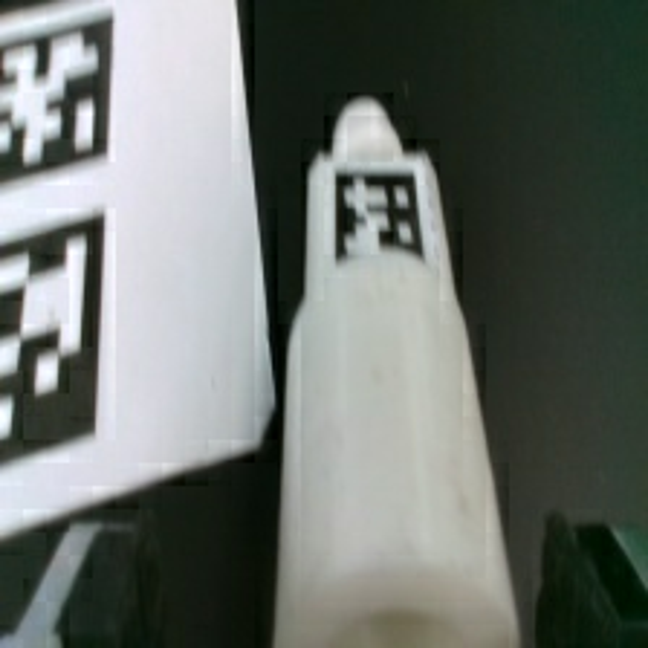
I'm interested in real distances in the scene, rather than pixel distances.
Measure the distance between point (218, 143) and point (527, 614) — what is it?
12.4cm

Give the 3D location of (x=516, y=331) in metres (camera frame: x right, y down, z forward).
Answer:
(0.055, 0.002, 0.133)

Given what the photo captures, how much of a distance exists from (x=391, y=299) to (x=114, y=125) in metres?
0.124

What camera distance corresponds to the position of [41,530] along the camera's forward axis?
0.114 m

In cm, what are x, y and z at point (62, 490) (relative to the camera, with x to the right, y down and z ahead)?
(-6.8, 2.5, 11.7)

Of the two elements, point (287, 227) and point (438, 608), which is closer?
point (438, 608)

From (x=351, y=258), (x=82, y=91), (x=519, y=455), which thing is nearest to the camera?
(x=351, y=258)

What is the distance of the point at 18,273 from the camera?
141 mm

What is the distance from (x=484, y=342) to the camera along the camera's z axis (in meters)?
0.132

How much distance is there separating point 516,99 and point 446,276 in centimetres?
9.6

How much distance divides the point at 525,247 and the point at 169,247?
4.40 inches

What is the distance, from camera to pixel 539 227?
14.6 cm

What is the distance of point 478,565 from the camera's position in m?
0.066

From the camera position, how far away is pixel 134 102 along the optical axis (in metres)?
0.167

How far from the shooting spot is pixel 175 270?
141 millimetres

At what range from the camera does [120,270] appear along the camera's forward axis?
141mm

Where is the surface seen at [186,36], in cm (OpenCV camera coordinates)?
(-5.6, -6.2, 17.9)

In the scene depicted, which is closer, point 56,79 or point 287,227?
point 287,227

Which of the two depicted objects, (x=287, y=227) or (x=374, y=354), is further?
(x=287, y=227)

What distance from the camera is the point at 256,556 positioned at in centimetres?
11.2

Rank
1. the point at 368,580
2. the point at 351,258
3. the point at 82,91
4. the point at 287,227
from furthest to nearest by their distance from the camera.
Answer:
the point at 82,91 > the point at 287,227 > the point at 351,258 > the point at 368,580

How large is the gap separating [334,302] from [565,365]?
3.12 inches

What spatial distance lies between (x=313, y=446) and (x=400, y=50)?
12.7 cm
